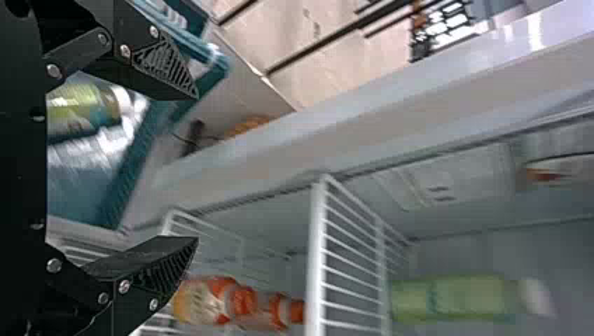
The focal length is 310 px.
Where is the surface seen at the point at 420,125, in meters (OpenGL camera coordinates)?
(0.112, 0.039, -0.285)

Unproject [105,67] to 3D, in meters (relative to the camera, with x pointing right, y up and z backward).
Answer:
(-0.081, 0.041, -0.124)

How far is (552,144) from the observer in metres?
0.296

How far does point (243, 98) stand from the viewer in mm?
1341

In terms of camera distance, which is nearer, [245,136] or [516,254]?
[245,136]

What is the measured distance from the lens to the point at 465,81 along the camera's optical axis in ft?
0.778

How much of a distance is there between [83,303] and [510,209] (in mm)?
499

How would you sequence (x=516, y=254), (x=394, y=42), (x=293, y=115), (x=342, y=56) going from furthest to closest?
1. (x=394, y=42)
2. (x=342, y=56)
3. (x=516, y=254)
4. (x=293, y=115)

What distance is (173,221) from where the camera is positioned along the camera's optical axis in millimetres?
499

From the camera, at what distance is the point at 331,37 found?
1117mm

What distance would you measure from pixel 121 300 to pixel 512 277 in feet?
1.837

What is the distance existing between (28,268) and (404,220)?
1.585 feet

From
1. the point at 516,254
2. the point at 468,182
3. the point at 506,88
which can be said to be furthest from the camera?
the point at 516,254

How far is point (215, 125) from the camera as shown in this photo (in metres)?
1.521

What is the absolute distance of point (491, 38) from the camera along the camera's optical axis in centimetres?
22.9

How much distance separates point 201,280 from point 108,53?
38.8cm

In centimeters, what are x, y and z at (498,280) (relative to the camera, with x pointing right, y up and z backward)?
(22.9, -13.3, -35.2)

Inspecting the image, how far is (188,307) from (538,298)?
16.90 inches

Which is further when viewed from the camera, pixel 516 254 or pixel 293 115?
pixel 516 254

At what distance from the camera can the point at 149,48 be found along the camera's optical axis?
13.7 cm

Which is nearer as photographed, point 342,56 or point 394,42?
point 342,56

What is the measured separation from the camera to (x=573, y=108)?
25.2 centimetres

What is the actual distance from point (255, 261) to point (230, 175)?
0.388 metres
